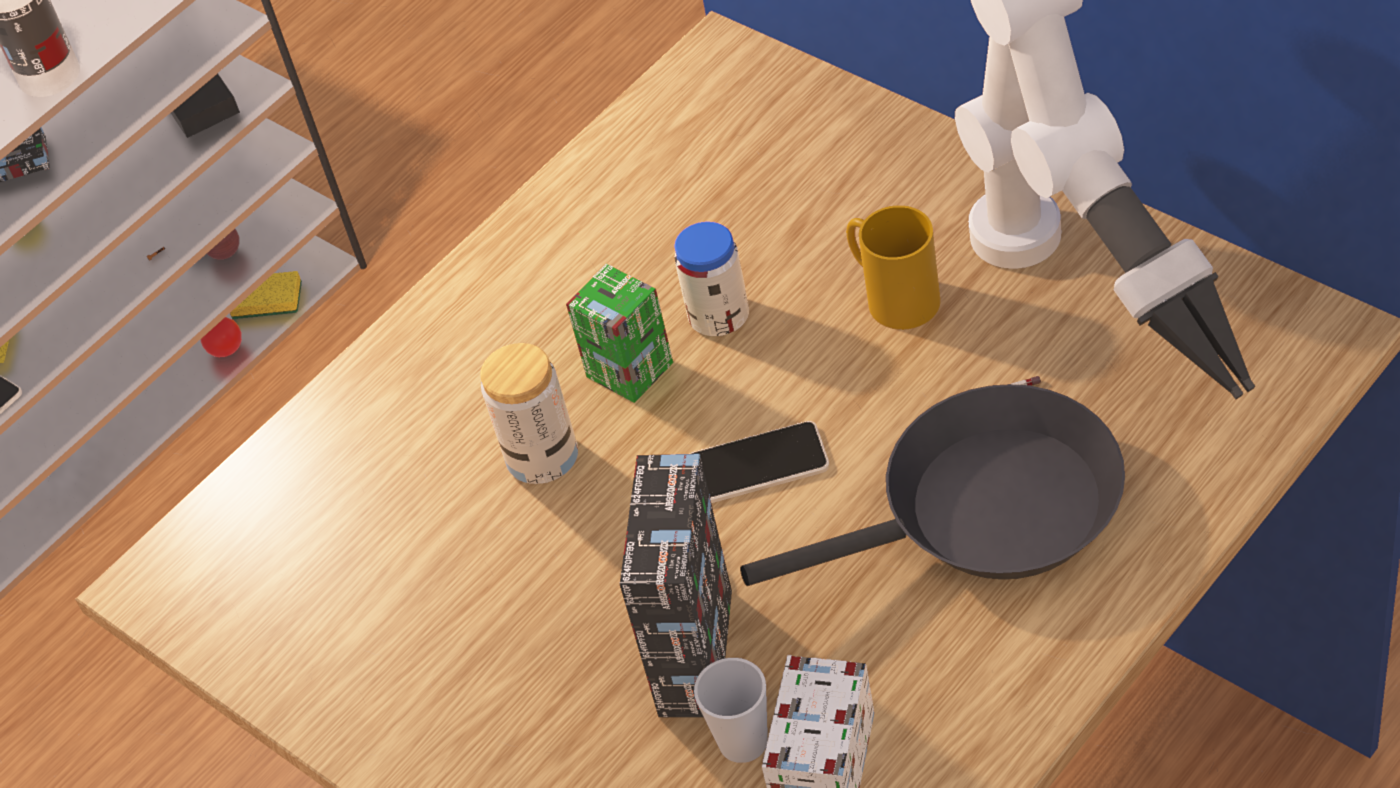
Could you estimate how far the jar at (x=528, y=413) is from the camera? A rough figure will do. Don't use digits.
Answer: two hundred fifty-five centimetres
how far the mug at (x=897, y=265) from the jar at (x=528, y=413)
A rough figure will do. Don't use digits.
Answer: forty-two centimetres
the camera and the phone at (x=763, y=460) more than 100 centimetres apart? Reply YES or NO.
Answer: YES
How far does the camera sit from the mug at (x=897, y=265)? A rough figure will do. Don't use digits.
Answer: two hundred sixty-three centimetres
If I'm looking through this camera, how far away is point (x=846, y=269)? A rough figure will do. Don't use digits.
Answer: two hundred seventy-eight centimetres
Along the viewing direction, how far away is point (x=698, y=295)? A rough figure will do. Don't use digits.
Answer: two hundred sixty-nine centimetres
